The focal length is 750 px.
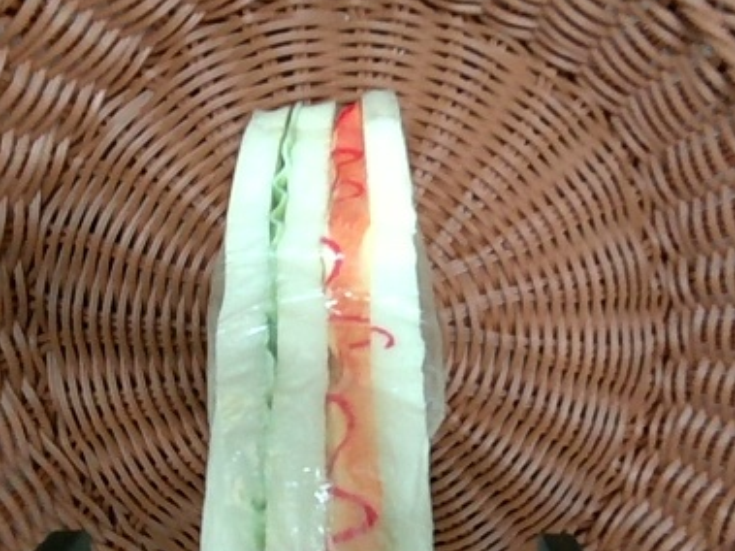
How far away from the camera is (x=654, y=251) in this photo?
257 millimetres

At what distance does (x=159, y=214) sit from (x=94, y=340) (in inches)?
1.91

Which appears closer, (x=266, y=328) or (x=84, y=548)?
(x=84, y=548)

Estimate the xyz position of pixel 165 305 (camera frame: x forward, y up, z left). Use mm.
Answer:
(252, -10, 67)

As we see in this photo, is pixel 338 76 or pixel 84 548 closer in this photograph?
pixel 84 548

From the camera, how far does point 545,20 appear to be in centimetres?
23.6

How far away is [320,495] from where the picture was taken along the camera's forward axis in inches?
6.00

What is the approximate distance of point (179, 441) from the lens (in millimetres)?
258

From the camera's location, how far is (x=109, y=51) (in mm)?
234

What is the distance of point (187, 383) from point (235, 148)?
8.0 centimetres

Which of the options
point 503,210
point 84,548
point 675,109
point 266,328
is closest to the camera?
point 84,548

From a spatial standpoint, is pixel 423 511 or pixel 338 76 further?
pixel 338 76

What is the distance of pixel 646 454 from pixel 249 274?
6.29 inches

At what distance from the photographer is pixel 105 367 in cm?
25.6

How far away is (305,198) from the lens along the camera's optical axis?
203mm

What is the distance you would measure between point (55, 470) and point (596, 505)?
19.0 cm

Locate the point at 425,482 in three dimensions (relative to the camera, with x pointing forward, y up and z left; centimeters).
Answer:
(15.9, -4.4, -1.2)

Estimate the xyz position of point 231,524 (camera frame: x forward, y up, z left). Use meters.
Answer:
(0.149, -0.050, 0.027)

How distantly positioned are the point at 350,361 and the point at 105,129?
13.0 cm

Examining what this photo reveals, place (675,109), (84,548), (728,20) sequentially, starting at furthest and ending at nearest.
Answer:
(675,109)
(728,20)
(84,548)

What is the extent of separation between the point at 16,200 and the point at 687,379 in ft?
0.753

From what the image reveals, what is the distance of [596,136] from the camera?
0.251 m

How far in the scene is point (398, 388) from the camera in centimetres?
17.0
